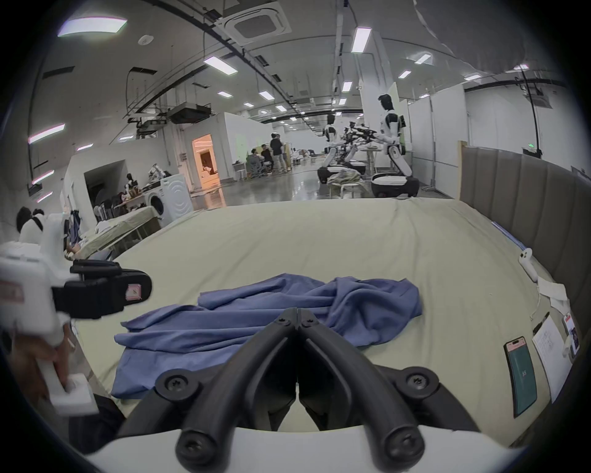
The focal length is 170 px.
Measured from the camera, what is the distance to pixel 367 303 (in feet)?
0.836

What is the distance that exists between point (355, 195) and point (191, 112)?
23.911 ft

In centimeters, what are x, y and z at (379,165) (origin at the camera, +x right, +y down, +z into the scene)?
(263.6, -224.8, 481.9)

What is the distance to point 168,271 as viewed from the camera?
0.497 m

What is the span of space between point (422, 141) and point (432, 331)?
13.094 ft

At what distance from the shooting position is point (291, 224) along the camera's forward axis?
719 mm

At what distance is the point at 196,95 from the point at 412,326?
9.386 meters

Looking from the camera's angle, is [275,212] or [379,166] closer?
[275,212]

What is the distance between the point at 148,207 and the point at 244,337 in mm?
2179

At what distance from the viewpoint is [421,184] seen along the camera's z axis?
9.742 ft

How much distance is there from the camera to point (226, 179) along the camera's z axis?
23.474 feet

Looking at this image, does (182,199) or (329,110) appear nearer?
(182,199)

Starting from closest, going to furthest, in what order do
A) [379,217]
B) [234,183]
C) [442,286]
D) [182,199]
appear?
[442,286]
[379,217]
[182,199]
[234,183]

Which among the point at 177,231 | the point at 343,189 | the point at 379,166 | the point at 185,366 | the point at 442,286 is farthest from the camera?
the point at 379,166

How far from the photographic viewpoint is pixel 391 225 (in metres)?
0.603

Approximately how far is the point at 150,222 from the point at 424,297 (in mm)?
2458

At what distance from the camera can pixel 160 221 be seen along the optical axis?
1750mm

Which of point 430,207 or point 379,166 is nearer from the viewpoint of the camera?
point 430,207

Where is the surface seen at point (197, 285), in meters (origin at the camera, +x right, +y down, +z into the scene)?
(-0.270, 0.134, 0.422)

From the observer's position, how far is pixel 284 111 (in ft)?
22.702

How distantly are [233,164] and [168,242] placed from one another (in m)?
7.095

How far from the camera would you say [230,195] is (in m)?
4.465

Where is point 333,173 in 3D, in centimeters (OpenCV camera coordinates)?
(82.6, -137.7, 362.7)
